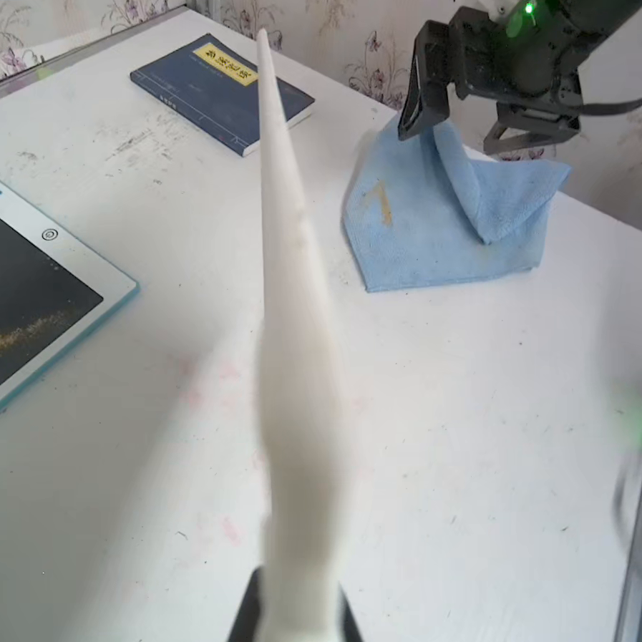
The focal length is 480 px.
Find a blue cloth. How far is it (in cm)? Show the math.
Position in the image: (445, 220)
Edge pixels: (351, 188), (541, 251)
Size in the image = sqrt((541 - 351)**2 + (251 - 188)**2) = 200 px
True size ~ 20.5 cm
Distance from the camera = focal length * true size / size in the image = 480 * 20.5 / 200 = 49.2 cm
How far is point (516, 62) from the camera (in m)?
0.338
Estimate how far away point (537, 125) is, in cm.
36.7
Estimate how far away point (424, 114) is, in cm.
38.5
